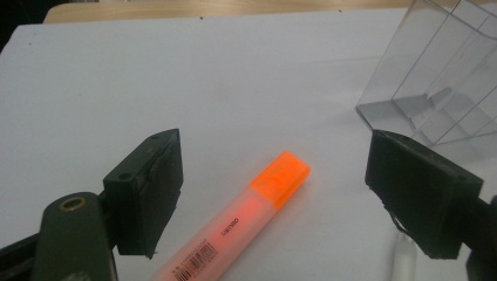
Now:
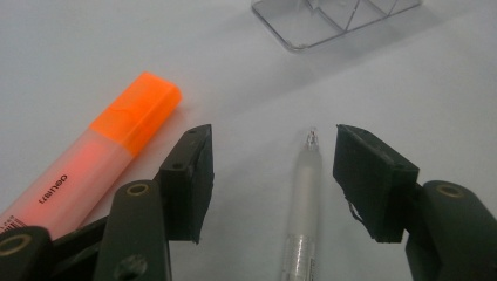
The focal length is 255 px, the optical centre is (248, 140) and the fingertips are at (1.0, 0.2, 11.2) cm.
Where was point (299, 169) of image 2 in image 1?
[397, 256]
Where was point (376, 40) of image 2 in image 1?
[460, 157]
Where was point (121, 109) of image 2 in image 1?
[271, 177]
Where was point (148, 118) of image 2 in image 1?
[290, 187]
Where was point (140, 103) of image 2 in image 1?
[284, 174]
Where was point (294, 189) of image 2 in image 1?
[393, 270]
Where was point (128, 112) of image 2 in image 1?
[276, 180]
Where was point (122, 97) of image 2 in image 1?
[271, 167]
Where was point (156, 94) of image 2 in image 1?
[295, 169]
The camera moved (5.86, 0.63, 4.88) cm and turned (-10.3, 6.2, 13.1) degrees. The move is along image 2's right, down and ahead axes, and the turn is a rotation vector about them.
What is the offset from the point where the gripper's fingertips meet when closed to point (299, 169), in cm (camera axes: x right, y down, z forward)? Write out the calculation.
Match in image 1: (397, 256)
Lens distortion: small
Corrected for the turn = (397, 256) rotated by (10.3, -6.2, -13.1) degrees = (371, 171)
Disparity in x = 371 − 299 = 72 px
Pixels from centre = 371 − 248 = 123 px
Depth = (focal length × move right − pixels from centre × move ahead) / disparity = (255 × 5.86 − 123 × 4.88) / 72 = (1494.3 − 600.24) / 72 = 894.06 / 72 = 12.4 cm
Right of the camera = (x − centre x) × depth / focal length = (299 − 248) × 12.4 / 255 = 2.5 cm
Down from the camera = (y − centre y) × depth / focal length = (169 − 140) × 12.4 / 255 = 1.4 cm
From the fingertips = (right, down, depth) − fingertips = (2.5, 1.4, 12.4) − (1.0, 0.2, 11.2) = (1.5, 1.2, 1.2) cm
Between the fingers? maybe
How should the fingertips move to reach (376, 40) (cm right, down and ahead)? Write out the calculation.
Match in image 1: (460, 157)
Lens distortion: small
Corrected for the turn = (460, 157) rotated by (10.3, -6.2, -13.1) degrees = (414, 69)
Disparity in x = 414 − 376 = 38 px
Pixels from centre = 414 − 248 = 166 px
Depth = (focal length × move right − pixels from centre × move ahead) / disparity = (255 × 5.86 − 166 × 4.88) / 38 = (1494.3 − 810.08) / 38 = 684.22 / 38 = 18.0 cm
Right of the camera = (x − centre x) × depth / focal length = (376 − 248) × 18.0 / 255 = 9.0 cm
Down from the camera = (y − centre y) × depth / focal length = (40 − 140) × 18.0 / 255 = -7.1 cm
From the fingertips = (right, down, depth) − fingertips = (9.0, -7.1, 18.0) − (1.0, 0.2, 11.2) = (8.0, -7.3, 6.8) cm
Between the fingers? no
